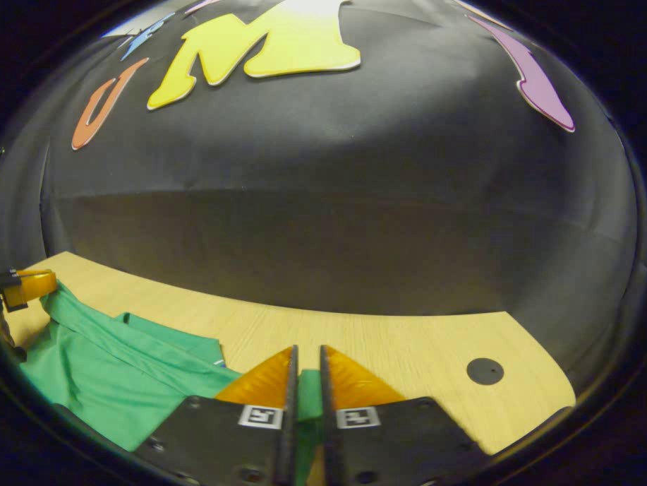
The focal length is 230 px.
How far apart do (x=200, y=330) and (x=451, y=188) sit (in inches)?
13.79

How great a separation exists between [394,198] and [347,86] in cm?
15.0

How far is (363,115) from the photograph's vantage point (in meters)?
0.19

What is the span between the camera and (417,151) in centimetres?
19.8

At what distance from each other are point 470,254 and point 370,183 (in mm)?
163

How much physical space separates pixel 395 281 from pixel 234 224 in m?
0.21

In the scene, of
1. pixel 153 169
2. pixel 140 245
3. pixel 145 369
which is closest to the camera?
pixel 145 369

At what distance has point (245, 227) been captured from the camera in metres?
0.25

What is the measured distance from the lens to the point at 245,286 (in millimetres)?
299

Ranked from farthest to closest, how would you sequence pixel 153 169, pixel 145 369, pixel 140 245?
pixel 140 245 > pixel 153 169 > pixel 145 369

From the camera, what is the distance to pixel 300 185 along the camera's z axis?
0.738 ft

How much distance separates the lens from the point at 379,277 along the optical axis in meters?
0.27

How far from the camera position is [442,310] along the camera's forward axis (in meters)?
0.29

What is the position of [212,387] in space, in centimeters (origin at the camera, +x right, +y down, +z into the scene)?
(-9.6, 14.5, 14.3)

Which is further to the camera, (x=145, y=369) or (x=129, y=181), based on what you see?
(x=129, y=181)

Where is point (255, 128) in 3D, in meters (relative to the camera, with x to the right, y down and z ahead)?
(-0.072, -0.144, 0.211)

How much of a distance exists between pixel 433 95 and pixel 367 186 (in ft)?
0.48

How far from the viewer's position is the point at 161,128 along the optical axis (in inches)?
8.85

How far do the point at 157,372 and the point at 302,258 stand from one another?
8.72 inches

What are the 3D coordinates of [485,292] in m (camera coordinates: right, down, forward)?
(0.245, 0.082, 0.269)

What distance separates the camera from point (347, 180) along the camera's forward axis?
21.8cm

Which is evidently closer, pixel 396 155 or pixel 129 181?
pixel 396 155

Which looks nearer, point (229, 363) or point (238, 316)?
point (229, 363)
